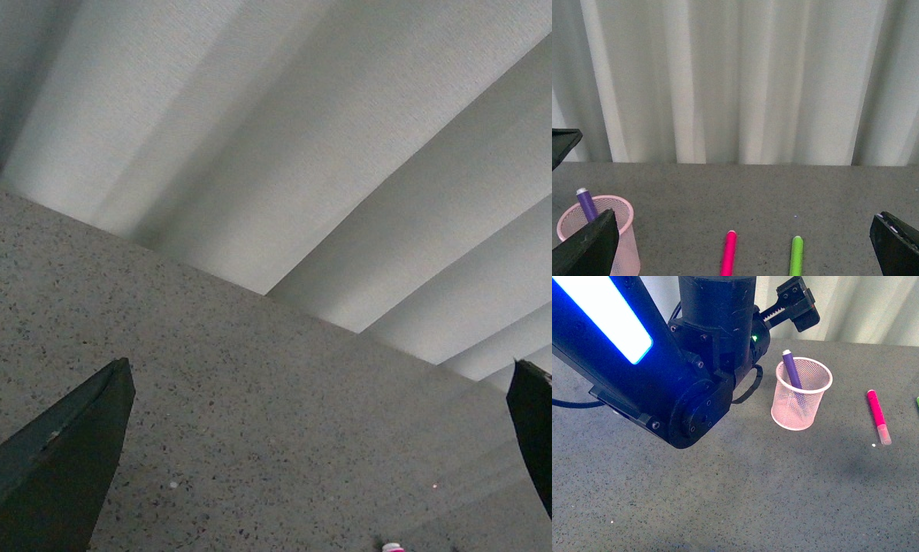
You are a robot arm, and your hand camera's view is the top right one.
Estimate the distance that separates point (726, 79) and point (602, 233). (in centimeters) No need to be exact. about 56cm
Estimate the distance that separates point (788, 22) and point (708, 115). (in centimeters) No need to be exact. about 23cm
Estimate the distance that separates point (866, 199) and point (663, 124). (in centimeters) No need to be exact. about 44cm
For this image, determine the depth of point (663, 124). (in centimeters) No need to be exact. about 68cm
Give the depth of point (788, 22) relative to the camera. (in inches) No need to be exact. about 22in
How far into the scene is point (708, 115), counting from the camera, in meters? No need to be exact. about 0.63m
